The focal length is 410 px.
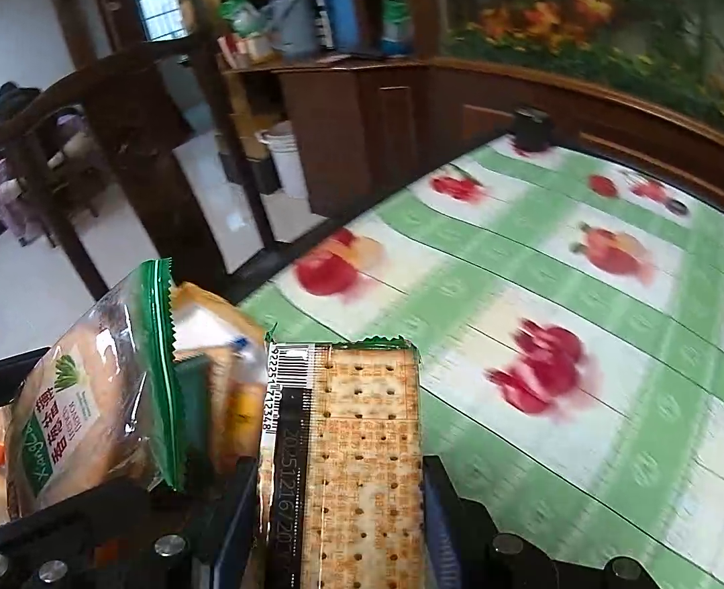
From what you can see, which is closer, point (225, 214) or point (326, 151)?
point (326, 151)

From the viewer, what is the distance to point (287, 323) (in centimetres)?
33.7

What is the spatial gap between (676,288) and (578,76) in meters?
0.994

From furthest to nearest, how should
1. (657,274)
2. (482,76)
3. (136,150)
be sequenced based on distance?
(482,76) → (136,150) → (657,274)

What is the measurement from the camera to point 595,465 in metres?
0.214

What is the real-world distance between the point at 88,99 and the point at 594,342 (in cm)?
72.4

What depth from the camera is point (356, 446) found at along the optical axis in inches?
4.20

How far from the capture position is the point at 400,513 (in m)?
0.095

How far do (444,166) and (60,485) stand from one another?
20.16 inches

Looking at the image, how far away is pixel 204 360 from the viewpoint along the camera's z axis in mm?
244

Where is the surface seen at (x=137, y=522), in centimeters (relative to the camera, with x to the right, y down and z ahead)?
(-6.1, 6.0, 8.7)

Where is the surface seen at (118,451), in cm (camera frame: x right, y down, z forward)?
(-6.4, 3.9, 8.9)

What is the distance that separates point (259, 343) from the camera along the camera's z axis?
27.1 centimetres

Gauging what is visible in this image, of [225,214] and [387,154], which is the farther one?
[225,214]

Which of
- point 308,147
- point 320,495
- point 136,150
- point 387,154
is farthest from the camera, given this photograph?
point 308,147

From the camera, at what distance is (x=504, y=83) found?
3.730 ft

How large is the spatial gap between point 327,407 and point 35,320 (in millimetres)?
2383

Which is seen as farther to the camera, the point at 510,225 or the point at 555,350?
the point at 510,225

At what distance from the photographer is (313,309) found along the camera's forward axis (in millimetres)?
347

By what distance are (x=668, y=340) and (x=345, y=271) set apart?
296mm

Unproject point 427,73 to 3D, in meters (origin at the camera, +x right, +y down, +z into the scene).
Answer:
(0.235, -0.781, 1.294)

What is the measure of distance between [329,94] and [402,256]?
1267 mm

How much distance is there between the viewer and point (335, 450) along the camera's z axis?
0.106 m
